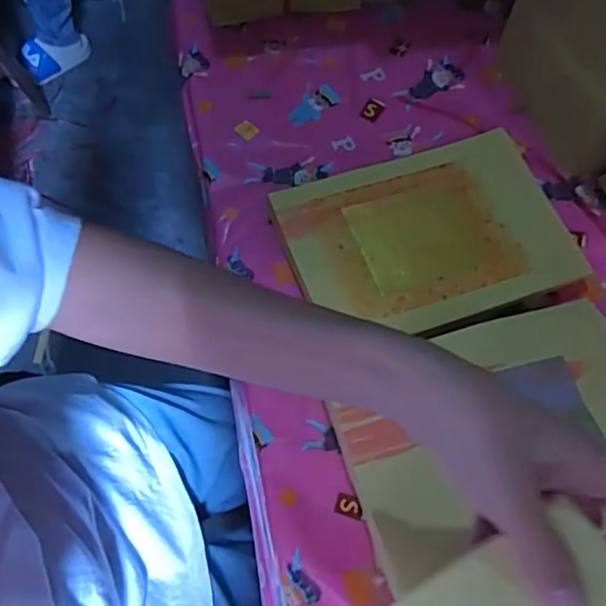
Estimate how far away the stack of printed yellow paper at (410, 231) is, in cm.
50.5
